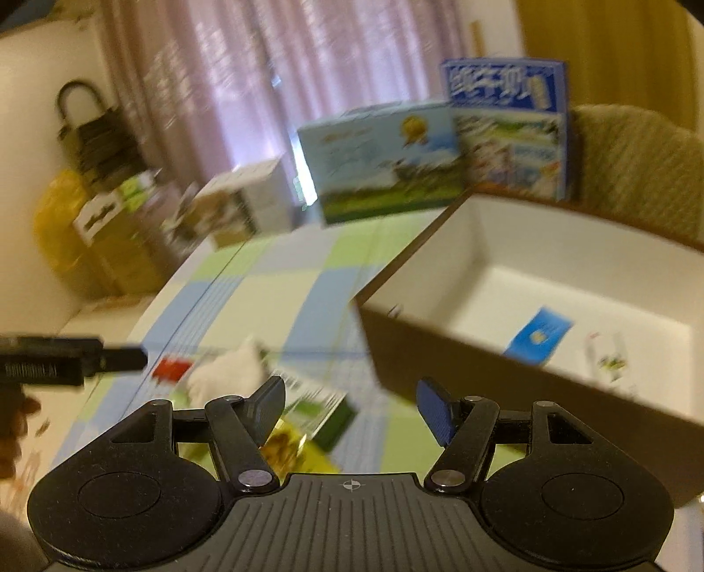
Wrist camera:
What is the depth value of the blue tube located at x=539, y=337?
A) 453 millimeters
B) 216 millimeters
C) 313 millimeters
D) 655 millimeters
C) 313 millimeters
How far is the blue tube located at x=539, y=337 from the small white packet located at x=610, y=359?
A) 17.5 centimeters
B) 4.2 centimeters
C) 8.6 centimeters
C) 8.6 centimeters
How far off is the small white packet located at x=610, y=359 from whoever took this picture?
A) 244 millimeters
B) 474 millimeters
A) 244 millimeters
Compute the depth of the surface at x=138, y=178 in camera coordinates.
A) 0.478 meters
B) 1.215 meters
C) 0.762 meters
B) 1.215 meters
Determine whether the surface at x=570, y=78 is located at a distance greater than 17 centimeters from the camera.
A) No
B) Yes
B) Yes
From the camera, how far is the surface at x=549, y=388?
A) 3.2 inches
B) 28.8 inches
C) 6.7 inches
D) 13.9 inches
C) 6.7 inches
